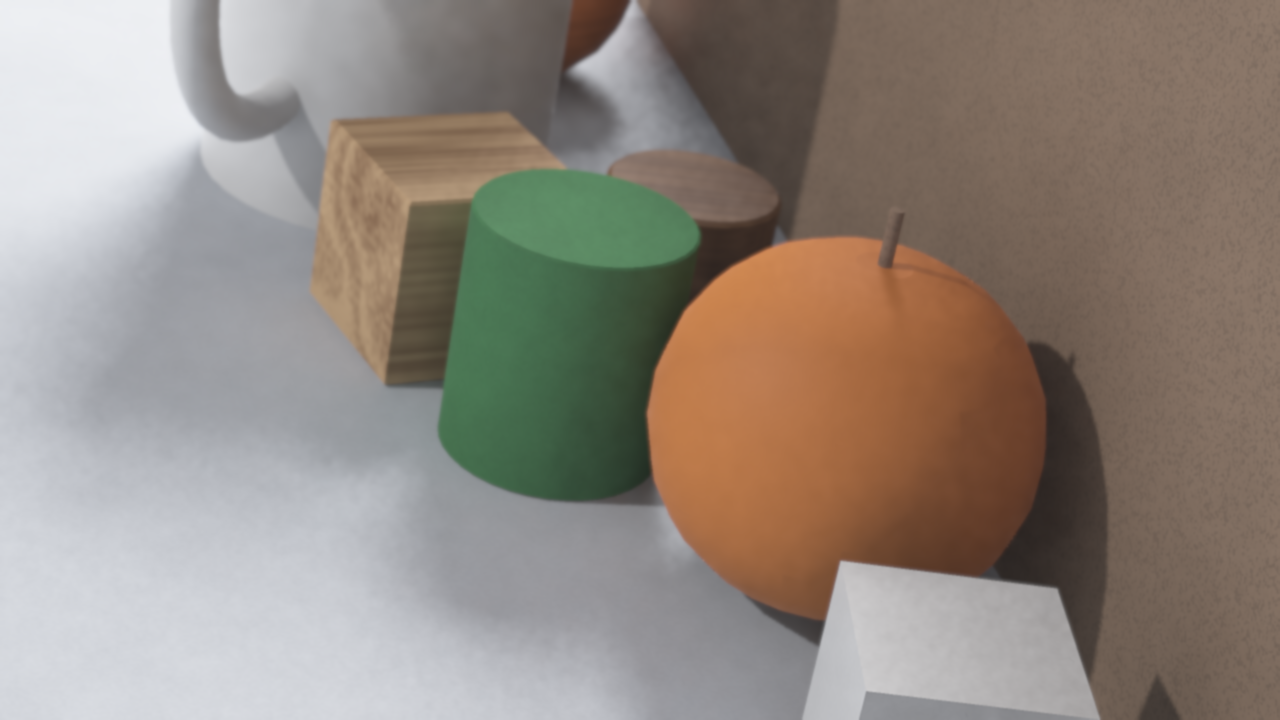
Prompt: If I'm looking through this camera, how far away is the spot at 816,225?
Response: about 55.6 centimetres

Prompt: What's the front-to-back distance from the cylinder at 563,331 to the spot at 578,37, relative to the camera?
Response: about 17.2 centimetres

Prompt: What is the distance between the camera and the spot at 855,574?
Response: about 38.4 centimetres

Prompt: What's the as-the-crow-flies distance from the spot at 884,601 to the cylinder at 563,331?
Response: about 8.9 centimetres

Prompt: What is the depth value of the spot at 884,601?
Response: about 37.8 centimetres

